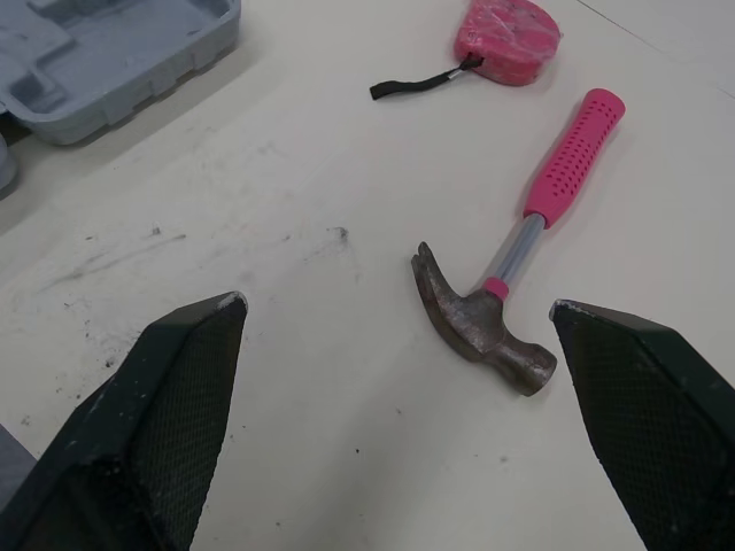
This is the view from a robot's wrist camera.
I need to know which is nearer the camera, pixel <46, 103> or pixel <74, 348>.
Answer:
pixel <74, 348>
I need to know which is nearer the camera, pixel <693, 374> or pixel <70, 192>.
Answer:
pixel <693, 374>
I need to know which is nearer the camera, pixel <476, 100> or pixel <126, 247>.
Answer:
pixel <126, 247>
Find the depth of pixel <178, 102>. Answer in centimeters.
Answer:
21.3 cm
Work out how far pixel <74, 348> is from pixel <476, 100>. Answer in centimeters.
Answer:
22.2 cm
